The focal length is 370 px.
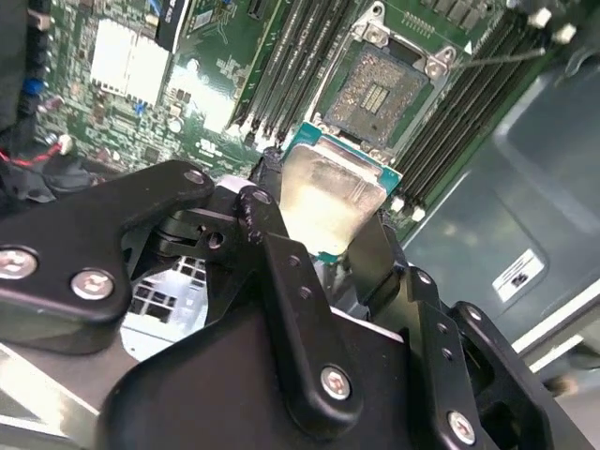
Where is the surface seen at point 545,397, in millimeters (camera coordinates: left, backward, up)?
(-60, -90, -43)

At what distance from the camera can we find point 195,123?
272 mm

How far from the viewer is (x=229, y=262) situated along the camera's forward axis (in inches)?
4.28

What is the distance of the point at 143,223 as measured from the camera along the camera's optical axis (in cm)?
8.3

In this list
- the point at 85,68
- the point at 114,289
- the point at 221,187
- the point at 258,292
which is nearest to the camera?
the point at 114,289

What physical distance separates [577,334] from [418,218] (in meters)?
0.14

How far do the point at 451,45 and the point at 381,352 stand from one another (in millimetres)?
227

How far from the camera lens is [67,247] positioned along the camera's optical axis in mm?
64

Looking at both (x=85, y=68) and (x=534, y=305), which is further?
(x=85, y=68)

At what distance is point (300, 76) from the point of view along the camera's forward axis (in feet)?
0.82

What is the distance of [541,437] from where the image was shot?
79 millimetres

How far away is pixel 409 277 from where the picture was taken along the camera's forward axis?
0.12m

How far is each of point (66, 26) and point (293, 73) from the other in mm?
149

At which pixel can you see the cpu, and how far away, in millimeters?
(328, 202), 146 millimeters

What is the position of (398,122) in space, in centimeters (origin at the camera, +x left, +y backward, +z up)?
(-7.2, -26.7, 7.3)

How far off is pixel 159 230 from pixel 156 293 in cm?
23.0

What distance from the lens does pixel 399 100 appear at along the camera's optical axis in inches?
10.15

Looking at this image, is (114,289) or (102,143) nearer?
(114,289)
